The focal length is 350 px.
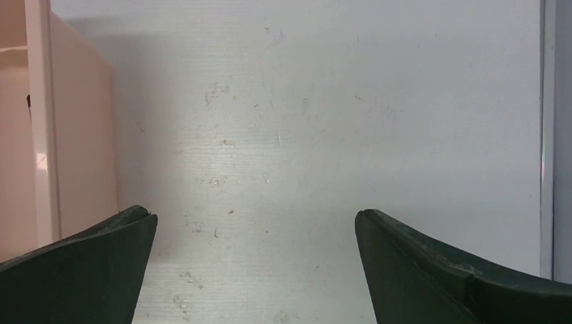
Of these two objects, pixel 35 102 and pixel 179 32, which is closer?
pixel 35 102

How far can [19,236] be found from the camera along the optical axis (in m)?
0.368

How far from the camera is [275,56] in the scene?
374 mm

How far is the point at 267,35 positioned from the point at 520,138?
0.278 metres

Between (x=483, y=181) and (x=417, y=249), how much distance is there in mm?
315

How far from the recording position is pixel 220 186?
0.370 metres

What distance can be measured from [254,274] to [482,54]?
12.79 inches

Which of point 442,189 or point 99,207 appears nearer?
point 99,207

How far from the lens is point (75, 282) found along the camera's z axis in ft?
0.274

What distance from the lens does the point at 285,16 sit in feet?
1.230

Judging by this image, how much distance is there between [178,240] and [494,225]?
32.5 centimetres

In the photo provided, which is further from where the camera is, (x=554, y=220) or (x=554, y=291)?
(x=554, y=220)

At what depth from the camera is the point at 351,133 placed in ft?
1.214

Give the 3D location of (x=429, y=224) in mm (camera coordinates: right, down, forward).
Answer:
(146, 64, 366)

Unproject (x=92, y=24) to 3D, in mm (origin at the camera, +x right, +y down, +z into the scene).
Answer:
(-215, -153, 377)

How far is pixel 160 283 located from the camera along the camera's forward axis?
366mm

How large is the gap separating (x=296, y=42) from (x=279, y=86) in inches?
1.94

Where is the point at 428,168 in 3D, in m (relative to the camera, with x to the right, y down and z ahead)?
(0.144, 0.006, 0.368)

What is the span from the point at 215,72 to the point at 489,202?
12.30 inches

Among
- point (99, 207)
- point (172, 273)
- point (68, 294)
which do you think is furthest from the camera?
point (172, 273)

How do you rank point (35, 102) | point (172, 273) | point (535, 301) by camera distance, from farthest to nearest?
point (172, 273) → point (35, 102) → point (535, 301)

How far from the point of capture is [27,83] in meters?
0.374

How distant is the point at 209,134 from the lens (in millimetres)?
372
